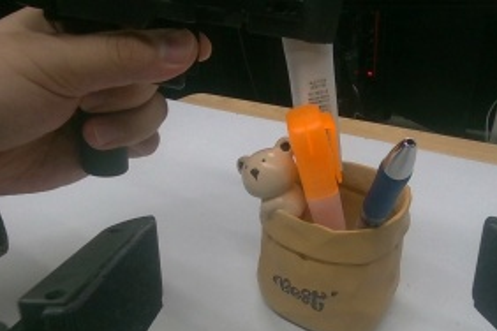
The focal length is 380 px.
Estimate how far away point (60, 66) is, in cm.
15.1
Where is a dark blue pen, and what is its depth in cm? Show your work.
Position in the image: (390, 180)
Edges: (376, 174), (402, 189)
Apparent span = √((402 - 376)² + (189 - 174)²) = 30 px
Physical span ≈ 1.0 cm
Distance from the camera = focal length · physical span / apparent span = 380 · 1.0 / 30 = 12.7 cm
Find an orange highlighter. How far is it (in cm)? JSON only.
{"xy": [318, 162], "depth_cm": 16.9}
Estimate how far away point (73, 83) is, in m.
0.157
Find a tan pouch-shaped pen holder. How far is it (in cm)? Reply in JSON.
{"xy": [333, 272], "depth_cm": 18.5}
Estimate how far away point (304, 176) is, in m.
0.175
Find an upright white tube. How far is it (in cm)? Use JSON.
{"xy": [309, 74], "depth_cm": 18.6}
